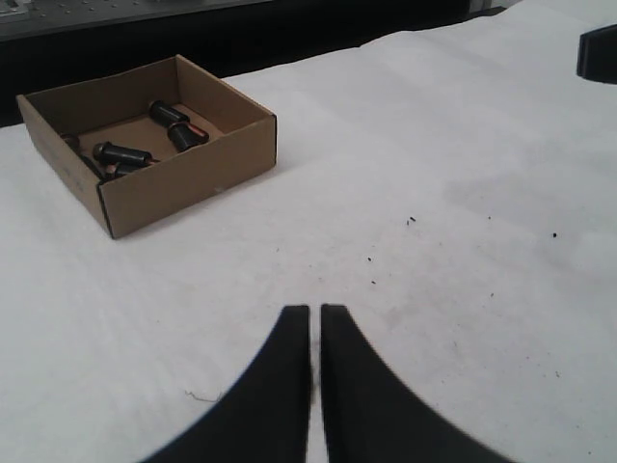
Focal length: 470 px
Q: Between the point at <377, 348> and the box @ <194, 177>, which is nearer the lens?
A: point at <377, 348>
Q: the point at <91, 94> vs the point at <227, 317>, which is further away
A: point at <91, 94>
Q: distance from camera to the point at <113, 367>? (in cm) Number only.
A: 25.9
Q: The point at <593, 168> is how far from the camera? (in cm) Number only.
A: 44.1
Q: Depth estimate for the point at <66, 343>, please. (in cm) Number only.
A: 26.8
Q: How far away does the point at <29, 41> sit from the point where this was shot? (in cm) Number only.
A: 46.3
